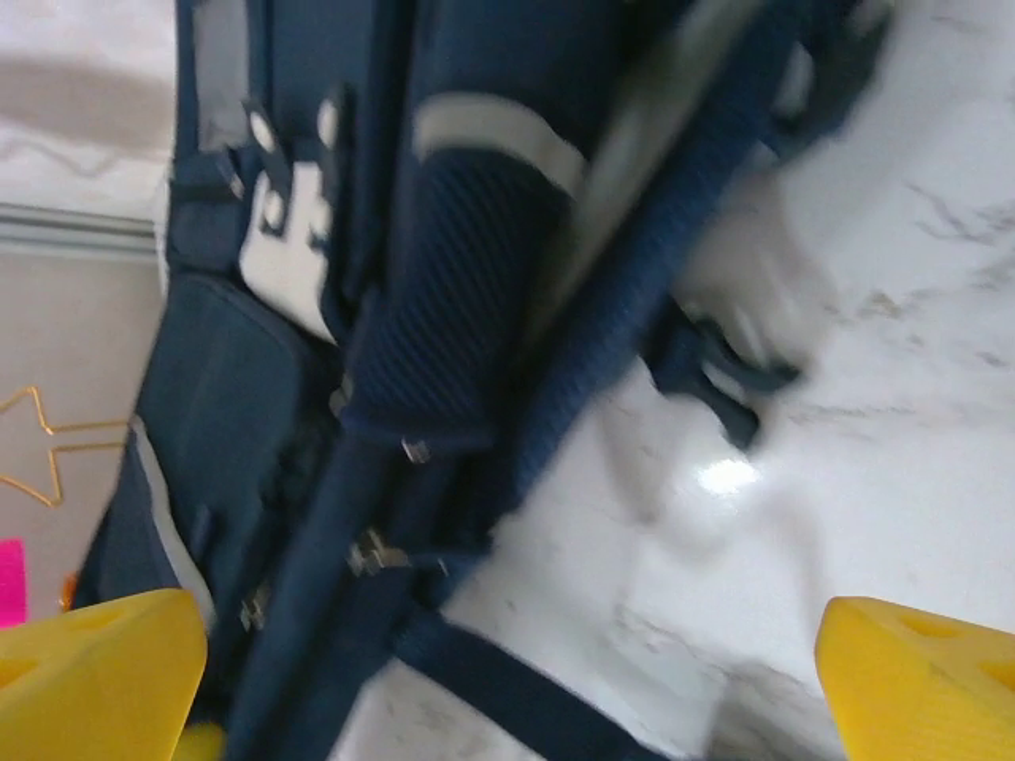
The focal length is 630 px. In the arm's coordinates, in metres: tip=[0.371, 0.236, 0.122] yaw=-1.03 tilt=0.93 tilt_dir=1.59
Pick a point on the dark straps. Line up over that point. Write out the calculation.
Dark straps: at (698, 351)
Going straight down, the gripper lands at: (823, 518)
Gap right in the image ~ -0.031 m
Gap up in the image ~ 0.044 m
Image right, in the arm's axes = (cos(yaw), sin(yaw)) = (cos(-1.03), sin(-1.03)) = (0.515, -0.857)
Image up, in the arm's axes = (-sin(yaw), cos(yaw)) = (0.857, 0.515)
Move = gap right * image right + gap up * image up = -0.031 * (0.515, -0.857) + 0.044 * (0.857, 0.515) = (0.022, 0.049) m
New position = tip + move = (0.371, 0.236) + (0.022, 0.049) = (0.393, 0.285) m
Length of the move = sqrt(0.022**2 + 0.049**2) = 0.054 m
Lined up before moving (within 0.02 m)? 0.054 >= 0.02, so no
